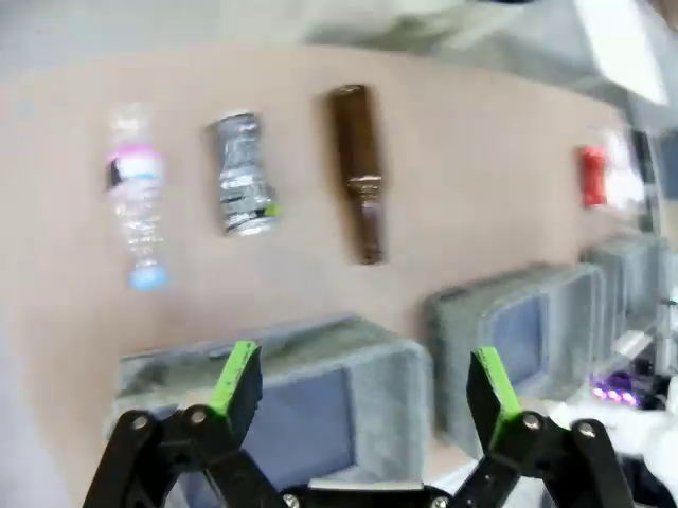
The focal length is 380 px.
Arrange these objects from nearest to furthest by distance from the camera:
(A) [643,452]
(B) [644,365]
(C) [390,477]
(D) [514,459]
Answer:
(D) [514,459] < (C) [390,477] < (A) [643,452] < (B) [644,365]

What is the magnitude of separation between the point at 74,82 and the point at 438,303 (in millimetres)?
495

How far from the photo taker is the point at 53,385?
0.30 m

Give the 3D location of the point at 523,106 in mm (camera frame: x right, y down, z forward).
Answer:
(319, -264, 574)

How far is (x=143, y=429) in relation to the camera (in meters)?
0.09

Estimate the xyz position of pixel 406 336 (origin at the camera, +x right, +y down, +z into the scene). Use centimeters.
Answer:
(8.4, 9.5, 47.0)

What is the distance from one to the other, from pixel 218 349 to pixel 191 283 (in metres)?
0.07

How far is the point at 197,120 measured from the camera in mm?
368

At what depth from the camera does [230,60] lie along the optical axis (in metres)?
0.38

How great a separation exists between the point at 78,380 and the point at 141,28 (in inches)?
49.18

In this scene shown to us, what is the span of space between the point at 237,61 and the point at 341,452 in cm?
47.2

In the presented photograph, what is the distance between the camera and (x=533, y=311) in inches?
22.24

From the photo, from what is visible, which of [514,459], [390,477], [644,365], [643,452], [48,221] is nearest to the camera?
[514,459]

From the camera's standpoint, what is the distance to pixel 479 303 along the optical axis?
0.42 meters

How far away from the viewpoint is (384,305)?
45.6 cm

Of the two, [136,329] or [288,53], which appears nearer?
[136,329]

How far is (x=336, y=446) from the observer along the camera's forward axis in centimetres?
42.2

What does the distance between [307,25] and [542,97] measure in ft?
3.40

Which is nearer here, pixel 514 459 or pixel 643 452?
pixel 514 459

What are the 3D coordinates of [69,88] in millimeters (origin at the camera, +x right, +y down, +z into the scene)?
(-287, -183, 309)

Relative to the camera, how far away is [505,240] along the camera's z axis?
1.788ft

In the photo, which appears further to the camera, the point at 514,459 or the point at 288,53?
the point at 288,53

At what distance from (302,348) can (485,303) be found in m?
0.21
